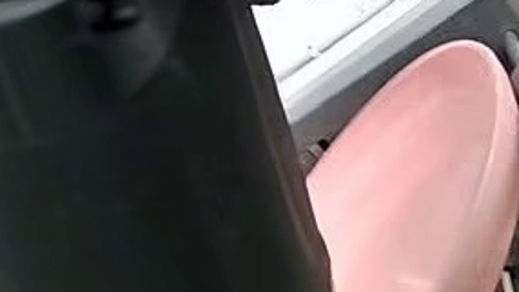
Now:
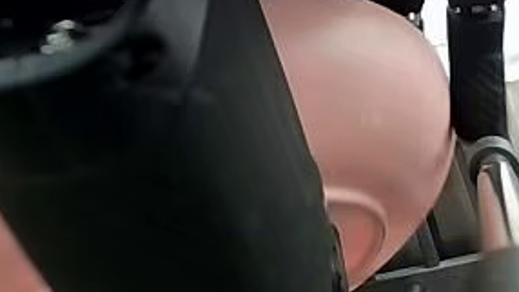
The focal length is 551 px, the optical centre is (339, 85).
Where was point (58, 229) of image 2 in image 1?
on the gripper
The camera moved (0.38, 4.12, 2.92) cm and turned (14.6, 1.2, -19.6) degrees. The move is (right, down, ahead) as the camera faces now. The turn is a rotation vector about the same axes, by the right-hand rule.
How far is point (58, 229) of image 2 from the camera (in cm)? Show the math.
Same point in image 1: it moves with the camera, so can't triangulate
Estimated depth: about 5.0 cm
